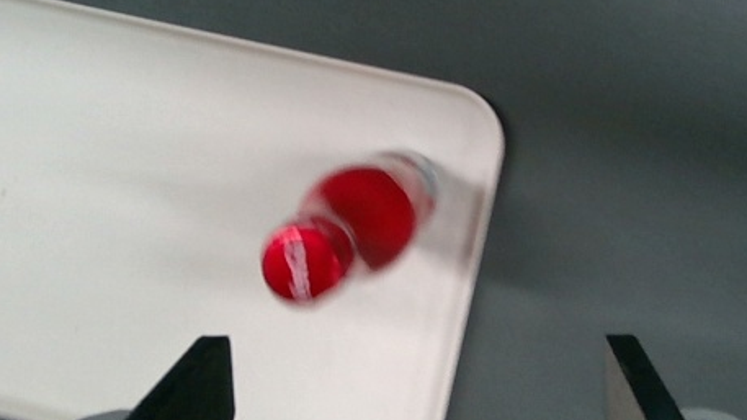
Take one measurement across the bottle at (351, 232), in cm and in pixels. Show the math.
Physical size ≈ 4.9 cm
Endpoints: (326, 175), (369, 270)
Size in the image = √((369 − 326)² + (270 − 175)²) = 104 px
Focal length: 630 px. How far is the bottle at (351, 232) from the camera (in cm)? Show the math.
Depth = focal length × physical size ÷ size in the image = 630 × 4.9 ÷ 104 = 29.7 cm
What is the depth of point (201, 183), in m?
0.392
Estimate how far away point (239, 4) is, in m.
0.388
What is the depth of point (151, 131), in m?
0.393
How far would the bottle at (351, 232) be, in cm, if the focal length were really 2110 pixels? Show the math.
Depth = focal length × physical size ÷ size in the image = 2110 × 4.9 ÷ 104 = 99.4 cm
